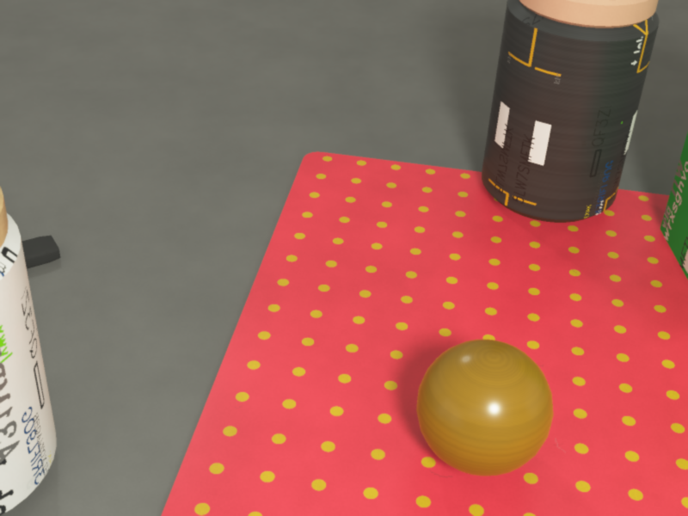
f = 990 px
Depth of the ball @ column 484, row 408 from the viewer (centimeters)? Return JSON. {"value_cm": 38.7}
How much deeper does the spot at pixel column 304, row 66 sit in the image than the spot at pixel column 186, row 452 (centimeters)? Return JSON. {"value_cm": 31.4}
Estimate the distance from the camera to the spot at pixel column 532, row 192. Give it in centimeters. Return JSON. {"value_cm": 56.8}
Which is nearer to the camera, would you say: the spot at pixel column 240, row 396 or the spot at pixel column 616, row 186? Return JSON. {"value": "spot at pixel column 240, row 396"}
Based on this photo, what's the distance between the spot at pixel column 616, row 186 and the ball @ column 484, row 408 (centimeters)? Return JSON. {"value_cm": 24.3}
Quick one: depth of the spot at pixel column 536, row 352 (centimeters)? Return JSON. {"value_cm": 48.8}
